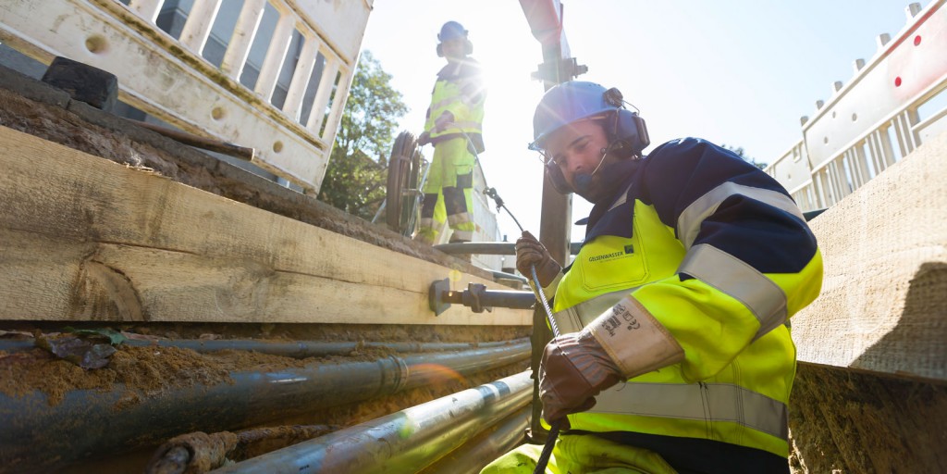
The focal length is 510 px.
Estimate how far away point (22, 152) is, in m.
0.974
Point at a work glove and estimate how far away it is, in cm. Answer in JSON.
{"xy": [603, 358], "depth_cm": 91.3}
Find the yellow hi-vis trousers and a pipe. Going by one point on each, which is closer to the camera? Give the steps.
Yellow hi-vis trousers: pixel (448, 193), depth ≈ 338.0 cm
Pipe: pixel (488, 247), depth ≈ 282.3 cm
Compare the depths: 282.3 < 338.0
Answer: pipe
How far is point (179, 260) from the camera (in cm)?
117.2
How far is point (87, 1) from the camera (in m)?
1.868
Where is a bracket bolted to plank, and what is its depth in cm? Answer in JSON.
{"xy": [476, 298], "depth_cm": 209.0}
